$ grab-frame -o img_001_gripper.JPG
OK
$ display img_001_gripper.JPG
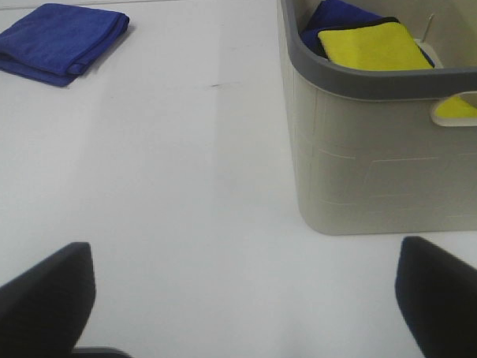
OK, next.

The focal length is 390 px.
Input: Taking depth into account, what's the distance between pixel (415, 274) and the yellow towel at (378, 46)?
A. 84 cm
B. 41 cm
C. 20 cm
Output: B. 41 cm
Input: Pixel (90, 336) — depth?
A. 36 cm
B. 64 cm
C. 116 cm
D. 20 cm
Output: A. 36 cm
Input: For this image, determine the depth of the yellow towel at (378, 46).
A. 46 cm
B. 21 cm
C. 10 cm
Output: A. 46 cm
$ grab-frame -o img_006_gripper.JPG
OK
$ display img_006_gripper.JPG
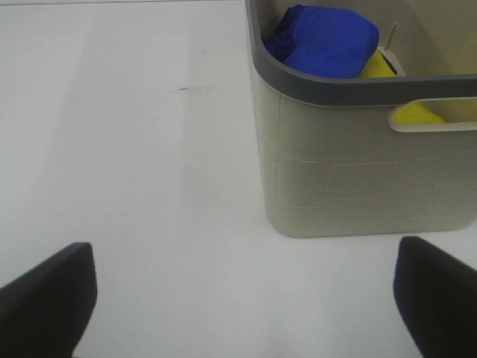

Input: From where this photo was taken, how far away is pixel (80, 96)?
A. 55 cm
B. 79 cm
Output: A. 55 cm
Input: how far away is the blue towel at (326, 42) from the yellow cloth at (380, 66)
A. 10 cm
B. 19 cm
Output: A. 10 cm
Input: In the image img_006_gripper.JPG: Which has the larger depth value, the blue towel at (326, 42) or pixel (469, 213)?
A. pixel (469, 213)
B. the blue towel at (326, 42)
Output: B. the blue towel at (326, 42)
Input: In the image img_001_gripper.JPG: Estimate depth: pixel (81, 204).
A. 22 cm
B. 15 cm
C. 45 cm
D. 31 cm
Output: C. 45 cm
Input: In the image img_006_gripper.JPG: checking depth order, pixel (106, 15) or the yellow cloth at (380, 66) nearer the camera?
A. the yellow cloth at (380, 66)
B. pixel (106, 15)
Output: A. the yellow cloth at (380, 66)
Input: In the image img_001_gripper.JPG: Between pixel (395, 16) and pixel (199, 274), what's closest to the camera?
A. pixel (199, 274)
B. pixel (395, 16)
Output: A. pixel (199, 274)
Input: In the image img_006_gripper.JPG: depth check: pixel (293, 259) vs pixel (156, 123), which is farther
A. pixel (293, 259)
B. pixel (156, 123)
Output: B. pixel (156, 123)
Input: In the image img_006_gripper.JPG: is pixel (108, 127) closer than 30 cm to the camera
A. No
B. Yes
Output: A. No
